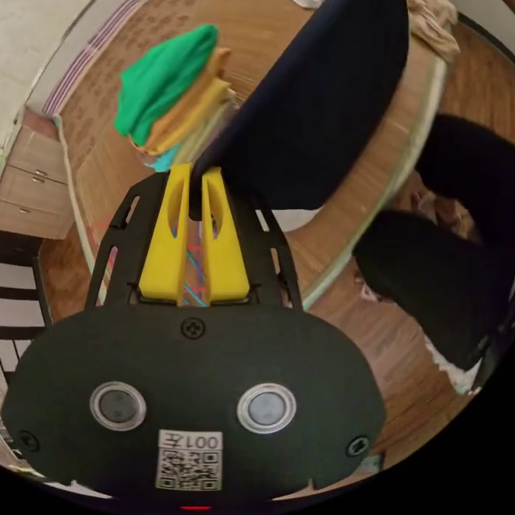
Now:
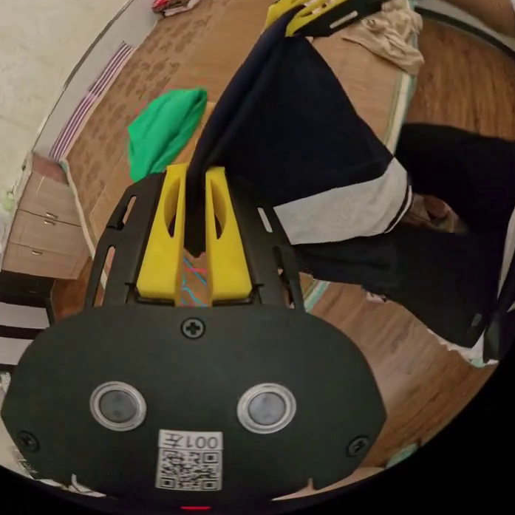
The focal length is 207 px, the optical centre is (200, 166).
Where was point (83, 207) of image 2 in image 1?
[71, 164]
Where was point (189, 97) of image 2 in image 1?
[194, 37]
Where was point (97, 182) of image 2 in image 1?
[87, 139]
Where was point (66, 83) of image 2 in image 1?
[65, 35]
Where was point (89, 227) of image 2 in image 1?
[75, 186]
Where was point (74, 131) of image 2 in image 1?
[69, 86]
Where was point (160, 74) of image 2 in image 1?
[166, 27]
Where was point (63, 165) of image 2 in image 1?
[56, 120]
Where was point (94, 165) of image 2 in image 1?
[87, 121]
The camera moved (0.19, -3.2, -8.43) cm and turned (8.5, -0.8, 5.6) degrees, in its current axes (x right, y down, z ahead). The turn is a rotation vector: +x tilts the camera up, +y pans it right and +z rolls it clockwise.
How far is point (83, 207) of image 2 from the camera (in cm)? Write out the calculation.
In image 1: (71, 164)
Lens distortion: too large to triangulate
Depth ~ 116.2 cm
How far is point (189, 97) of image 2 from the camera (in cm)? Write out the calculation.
In image 1: (194, 37)
Lens distortion: too large to triangulate
Depth ~ 46.8 cm
